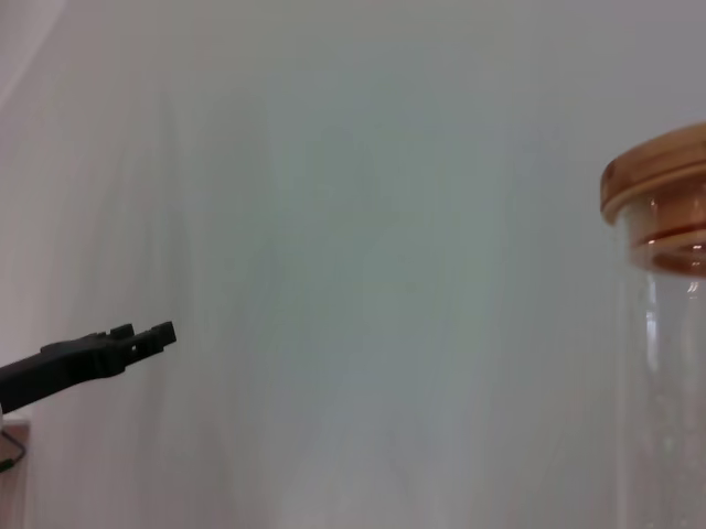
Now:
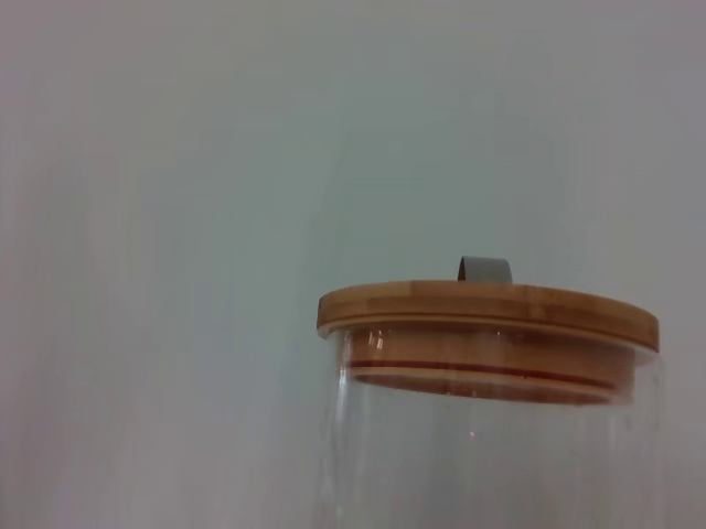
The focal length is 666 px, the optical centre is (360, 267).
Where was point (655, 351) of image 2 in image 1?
out of view
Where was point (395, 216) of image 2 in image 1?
[628, 90]
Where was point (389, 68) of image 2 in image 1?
out of view
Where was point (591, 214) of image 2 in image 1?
out of view
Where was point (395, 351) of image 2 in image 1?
out of view
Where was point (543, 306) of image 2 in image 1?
out of view
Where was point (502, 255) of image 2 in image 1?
out of view
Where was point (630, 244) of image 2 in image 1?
out of view
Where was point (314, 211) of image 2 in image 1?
[525, 99]
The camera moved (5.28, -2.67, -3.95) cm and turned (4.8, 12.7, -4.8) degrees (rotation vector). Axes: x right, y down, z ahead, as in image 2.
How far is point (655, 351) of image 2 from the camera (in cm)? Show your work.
In image 1: out of view, so can't triangulate
Depth ≈ 27.6 cm
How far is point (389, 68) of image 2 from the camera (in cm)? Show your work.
In image 1: out of view, so can't triangulate
Depth ≈ 53.9 cm
